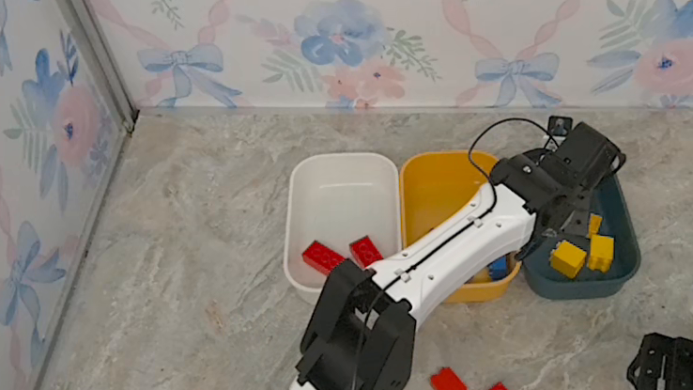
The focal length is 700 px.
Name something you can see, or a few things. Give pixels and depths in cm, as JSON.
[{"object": "small red lego brick", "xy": [450, 387], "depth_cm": 91.3}, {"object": "yellow lego brick cube", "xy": [568, 259], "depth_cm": 101.2}]
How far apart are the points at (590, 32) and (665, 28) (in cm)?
12.1
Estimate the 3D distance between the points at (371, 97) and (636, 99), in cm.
47.4
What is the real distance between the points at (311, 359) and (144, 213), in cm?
57.0
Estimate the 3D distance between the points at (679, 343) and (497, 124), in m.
0.31
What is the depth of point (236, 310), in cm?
98.9
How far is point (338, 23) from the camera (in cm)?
113.3
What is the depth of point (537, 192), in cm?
71.1
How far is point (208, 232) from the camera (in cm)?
107.4
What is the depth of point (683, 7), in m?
1.11
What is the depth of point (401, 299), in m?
0.61
